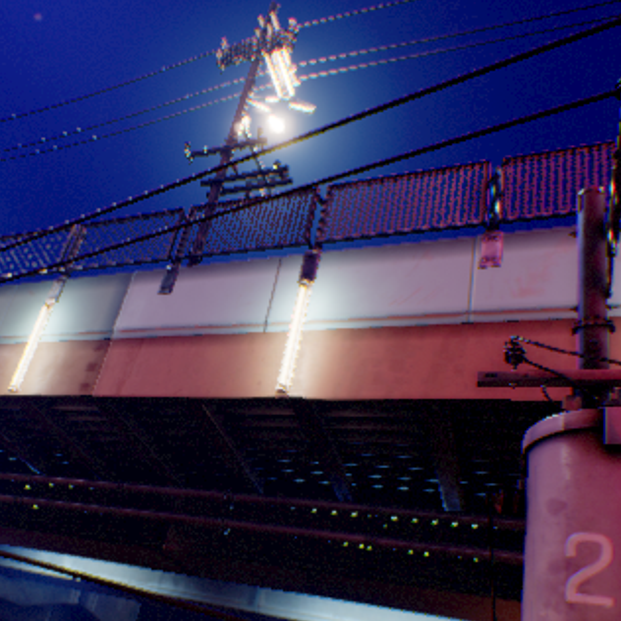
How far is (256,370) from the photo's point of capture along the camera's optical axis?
9117 mm

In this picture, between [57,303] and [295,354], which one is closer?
[295,354]

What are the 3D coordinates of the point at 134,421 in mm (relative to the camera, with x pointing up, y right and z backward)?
(-1971, -3143, -10721)

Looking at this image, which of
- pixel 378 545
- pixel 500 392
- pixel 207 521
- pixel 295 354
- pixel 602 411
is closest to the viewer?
pixel 602 411

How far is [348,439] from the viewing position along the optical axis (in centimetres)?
986

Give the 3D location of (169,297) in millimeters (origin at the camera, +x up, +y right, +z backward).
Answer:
(198, -2395, -10513)

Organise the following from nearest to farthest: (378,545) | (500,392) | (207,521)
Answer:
(500,392)
(378,545)
(207,521)

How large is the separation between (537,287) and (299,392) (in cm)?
321

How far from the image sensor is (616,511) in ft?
10.8

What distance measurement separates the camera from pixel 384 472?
10.5m

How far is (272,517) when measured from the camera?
37.0 ft

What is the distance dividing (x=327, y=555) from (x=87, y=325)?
5.83 metres

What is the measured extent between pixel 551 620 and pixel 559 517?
0.52m

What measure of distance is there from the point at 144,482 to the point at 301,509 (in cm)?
354

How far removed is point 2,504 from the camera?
1314cm

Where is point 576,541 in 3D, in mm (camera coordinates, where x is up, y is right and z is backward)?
(-1171, 1304, -3281)

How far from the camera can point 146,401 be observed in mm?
9552

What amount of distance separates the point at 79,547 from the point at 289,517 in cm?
544

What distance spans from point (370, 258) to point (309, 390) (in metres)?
2.27

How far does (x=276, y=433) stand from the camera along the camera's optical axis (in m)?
10.3

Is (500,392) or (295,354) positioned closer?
(500,392)

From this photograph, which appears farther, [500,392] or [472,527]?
[472,527]

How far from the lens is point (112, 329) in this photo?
10.5 metres
